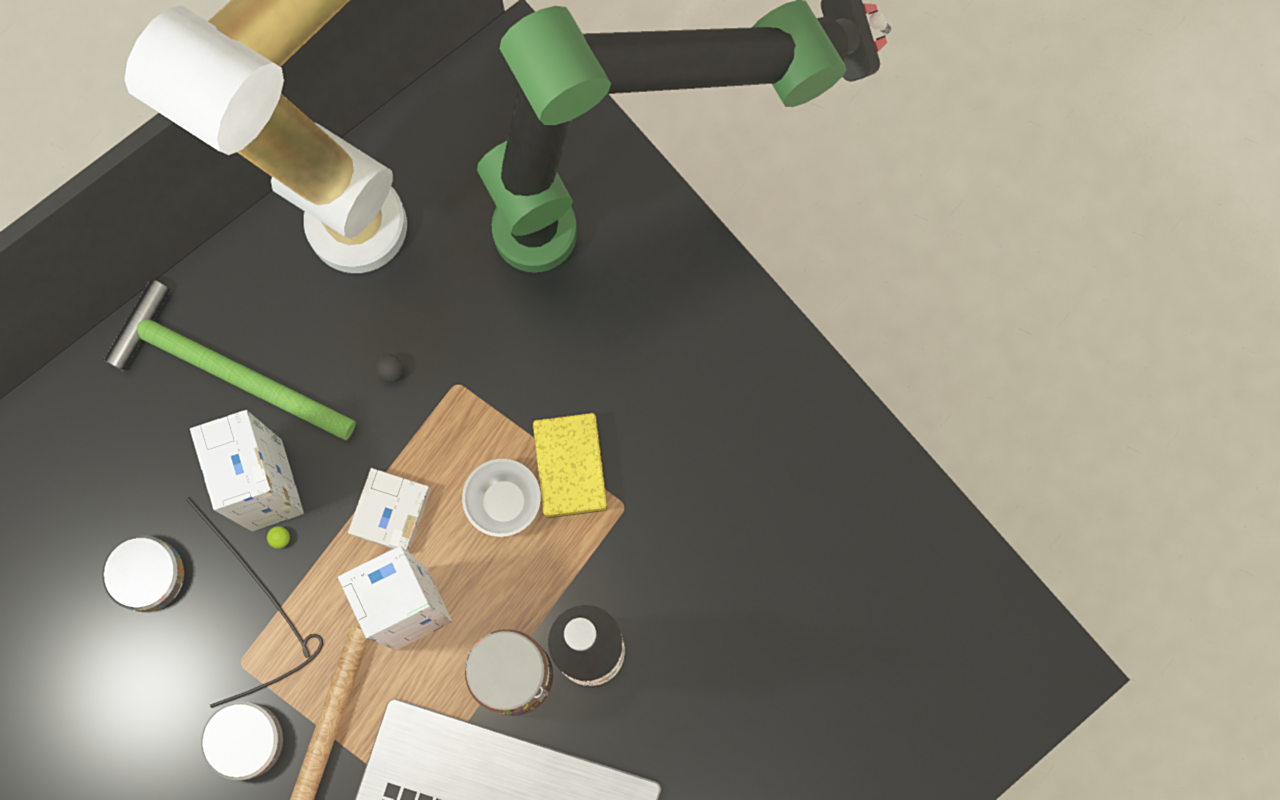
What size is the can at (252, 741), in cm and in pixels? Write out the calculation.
Physical span ≈ 8.9 cm
Endpoints: (201, 741), (282, 741)
Span in the image = 282 - 201 = 81 px
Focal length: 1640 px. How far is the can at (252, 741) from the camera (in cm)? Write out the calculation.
Depth = focal length * physical span / span in the image = 1640 * 8.9 / 81 = 180.2 cm
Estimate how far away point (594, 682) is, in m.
1.747
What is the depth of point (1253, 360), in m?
2.768
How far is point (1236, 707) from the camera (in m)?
2.646
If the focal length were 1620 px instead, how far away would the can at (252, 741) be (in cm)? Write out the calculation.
Depth = focal length * physical span / span in the image = 1620 * 8.9 / 81 = 178.0 cm
